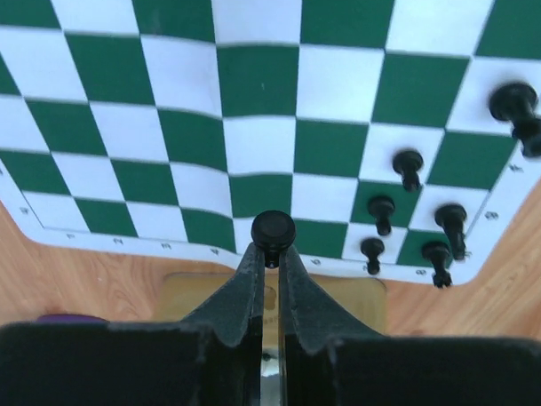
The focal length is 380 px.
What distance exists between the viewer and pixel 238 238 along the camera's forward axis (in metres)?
0.261

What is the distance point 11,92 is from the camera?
206 mm

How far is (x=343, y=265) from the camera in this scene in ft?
0.890

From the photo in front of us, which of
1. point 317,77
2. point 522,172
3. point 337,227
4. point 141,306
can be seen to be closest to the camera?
point 317,77

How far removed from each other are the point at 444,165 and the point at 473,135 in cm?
2.2

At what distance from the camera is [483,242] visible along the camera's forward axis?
240 mm

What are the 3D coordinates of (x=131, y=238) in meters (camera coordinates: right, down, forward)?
(-0.102, 0.026, 0.283)

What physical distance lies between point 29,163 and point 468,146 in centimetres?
25.7

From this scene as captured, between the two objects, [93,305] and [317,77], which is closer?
[317,77]

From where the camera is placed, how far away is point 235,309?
82mm

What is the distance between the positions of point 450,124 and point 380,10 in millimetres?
67

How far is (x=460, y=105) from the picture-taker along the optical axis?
0.583 feet

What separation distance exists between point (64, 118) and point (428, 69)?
0.190 meters

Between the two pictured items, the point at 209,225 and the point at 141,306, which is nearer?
the point at 209,225

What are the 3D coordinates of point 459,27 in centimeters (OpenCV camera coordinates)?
(7.7, -7.1, 15.4)

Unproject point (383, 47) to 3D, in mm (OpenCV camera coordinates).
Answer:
(49, -67, 164)

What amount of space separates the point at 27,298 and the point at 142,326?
16.50 inches

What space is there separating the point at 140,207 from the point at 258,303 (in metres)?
0.189

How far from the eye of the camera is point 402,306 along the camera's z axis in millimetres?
303

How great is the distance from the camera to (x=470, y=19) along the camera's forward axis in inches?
5.96

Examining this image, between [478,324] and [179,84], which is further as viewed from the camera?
[478,324]

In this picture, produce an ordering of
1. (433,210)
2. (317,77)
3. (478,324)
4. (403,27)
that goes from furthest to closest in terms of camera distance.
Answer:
(478,324), (433,210), (317,77), (403,27)

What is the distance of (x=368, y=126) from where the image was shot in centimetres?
19.2
